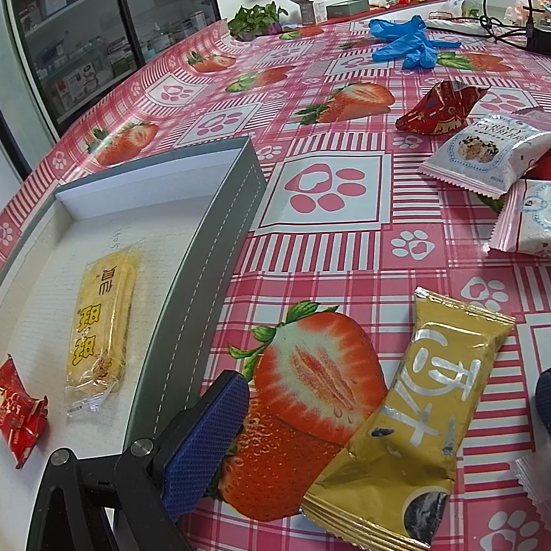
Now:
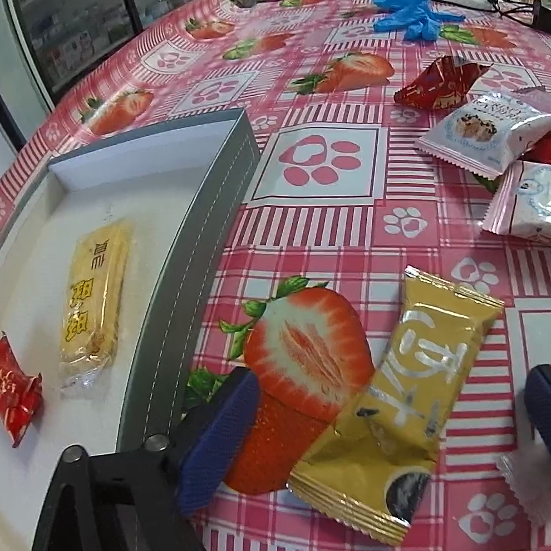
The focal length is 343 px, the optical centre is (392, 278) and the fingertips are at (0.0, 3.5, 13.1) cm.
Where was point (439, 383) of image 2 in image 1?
[454, 400]
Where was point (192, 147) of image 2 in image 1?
[197, 176]
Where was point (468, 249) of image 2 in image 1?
[476, 268]
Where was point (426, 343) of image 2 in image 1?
[439, 361]
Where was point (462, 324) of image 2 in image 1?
[474, 341]
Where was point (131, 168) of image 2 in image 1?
[137, 198]
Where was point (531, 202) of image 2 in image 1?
[536, 219]
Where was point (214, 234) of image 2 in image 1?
[221, 260]
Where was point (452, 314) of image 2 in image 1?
[464, 331]
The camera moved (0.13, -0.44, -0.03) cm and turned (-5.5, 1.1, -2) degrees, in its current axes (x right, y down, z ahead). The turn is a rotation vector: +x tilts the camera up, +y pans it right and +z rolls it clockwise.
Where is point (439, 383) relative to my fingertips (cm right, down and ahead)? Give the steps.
In image 1: (454, 400)
Lens distortion: too large to triangulate
Estimated depth ~ 10.4 cm
Right of the camera = (x - centre x) * depth / focal length = (439 - 392) * 10.4 / 343 = 1.4 cm
Down from the camera = (y - centre y) * depth / focal length = (383 - 278) * 10.4 / 343 = 3.2 cm
Offset = (right, down, depth) - fingertips = (1.4, 3.2, 10.4) - (0.0, 3.5, 13.1) = (1.4, -0.3, -2.7) cm
If I closed now, would that point be between the fingertips? maybe
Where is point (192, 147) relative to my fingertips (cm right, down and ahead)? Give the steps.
In image 1: (197, 176)
Lens distortion: too large to triangulate
Estimated depth ~ 17.0 cm
Right of the camera ~ -12.0 cm
Down from the camera ~ -7.9 cm
Offset = (right, down, depth) - fingertips = (-12.0, -7.9, 17.0) - (0.0, 3.5, 13.1) = (-12.0, -11.4, 3.9) cm
If I closed now, would that point be between the fingertips? no
